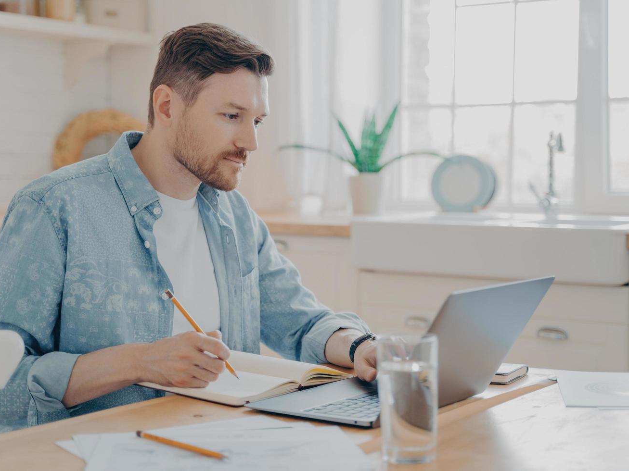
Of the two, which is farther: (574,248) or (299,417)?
(574,248)

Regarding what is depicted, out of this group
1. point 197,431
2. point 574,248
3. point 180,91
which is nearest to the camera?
point 197,431

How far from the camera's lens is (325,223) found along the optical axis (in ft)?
8.88

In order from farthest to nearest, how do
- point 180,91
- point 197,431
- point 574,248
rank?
point 574,248
point 180,91
point 197,431

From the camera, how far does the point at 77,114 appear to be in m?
3.57

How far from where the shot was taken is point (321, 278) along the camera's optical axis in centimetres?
271

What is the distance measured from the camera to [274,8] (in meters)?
3.26

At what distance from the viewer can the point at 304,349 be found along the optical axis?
58.8 inches

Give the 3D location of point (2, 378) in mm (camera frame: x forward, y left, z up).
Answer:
(1071, 420, -192)

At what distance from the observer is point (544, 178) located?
3001 millimetres

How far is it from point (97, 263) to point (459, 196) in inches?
73.7

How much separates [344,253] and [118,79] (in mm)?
1643

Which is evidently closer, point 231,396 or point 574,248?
point 231,396

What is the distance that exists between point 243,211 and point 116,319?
1.41ft

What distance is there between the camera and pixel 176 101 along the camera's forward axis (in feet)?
5.07

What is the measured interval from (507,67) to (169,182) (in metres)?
1.91

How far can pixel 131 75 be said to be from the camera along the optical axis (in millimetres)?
3647

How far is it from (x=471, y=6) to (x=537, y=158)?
67 cm

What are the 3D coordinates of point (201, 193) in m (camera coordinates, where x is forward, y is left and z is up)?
(1.60, 0.23, 0.09)

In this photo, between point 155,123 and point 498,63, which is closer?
point 155,123

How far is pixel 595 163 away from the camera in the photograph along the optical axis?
2.87m

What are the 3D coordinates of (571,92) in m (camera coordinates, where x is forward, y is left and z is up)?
(2.93, -0.96, 0.53)

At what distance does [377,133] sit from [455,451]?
2.39 metres
